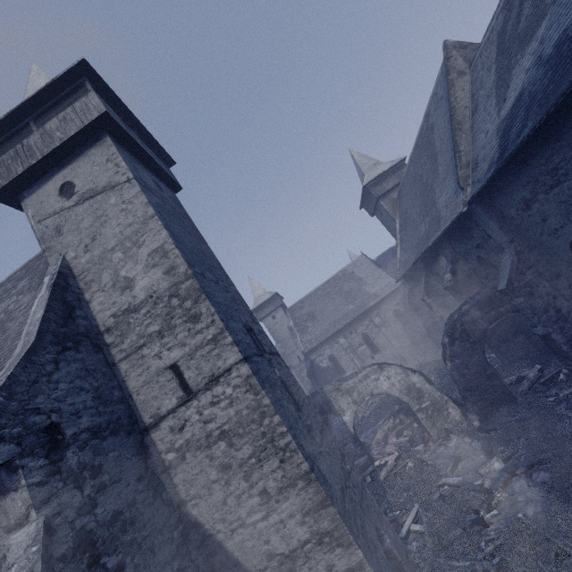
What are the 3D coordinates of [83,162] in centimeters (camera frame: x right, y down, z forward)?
(-541, -331, 765)

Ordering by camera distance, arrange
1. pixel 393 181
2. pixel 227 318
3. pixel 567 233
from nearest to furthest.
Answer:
1. pixel 227 318
2. pixel 567 233
3. pixel 393 181

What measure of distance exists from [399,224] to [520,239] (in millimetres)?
14222

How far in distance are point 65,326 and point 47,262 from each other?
2.56 meters

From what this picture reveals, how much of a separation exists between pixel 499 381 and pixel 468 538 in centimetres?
617

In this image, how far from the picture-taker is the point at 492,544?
6.47 meters

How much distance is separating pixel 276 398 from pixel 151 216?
516 cm

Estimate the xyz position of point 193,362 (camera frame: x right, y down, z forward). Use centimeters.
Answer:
(-196, 162, 606)

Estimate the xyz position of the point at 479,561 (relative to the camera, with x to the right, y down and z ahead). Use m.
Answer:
(4.21, 6.00, 6.22)

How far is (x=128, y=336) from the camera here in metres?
6.46

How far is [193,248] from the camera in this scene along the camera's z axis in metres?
7.98

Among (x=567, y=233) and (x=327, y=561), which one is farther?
(x=567, y=233)

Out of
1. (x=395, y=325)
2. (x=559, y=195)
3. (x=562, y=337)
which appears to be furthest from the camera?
(x=395, y=325)

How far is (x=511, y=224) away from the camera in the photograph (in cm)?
1053

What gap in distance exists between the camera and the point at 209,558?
531 cm

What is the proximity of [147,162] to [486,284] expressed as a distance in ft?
44.6

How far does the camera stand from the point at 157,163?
9516 mm

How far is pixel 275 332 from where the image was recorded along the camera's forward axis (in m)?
35.9

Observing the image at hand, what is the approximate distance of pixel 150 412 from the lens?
603cm

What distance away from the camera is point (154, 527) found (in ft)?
15.7

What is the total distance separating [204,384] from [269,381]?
1.42 meters

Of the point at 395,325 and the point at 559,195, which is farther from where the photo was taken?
the point at 395,325

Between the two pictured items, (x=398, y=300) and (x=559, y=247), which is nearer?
(x=559, y=247)
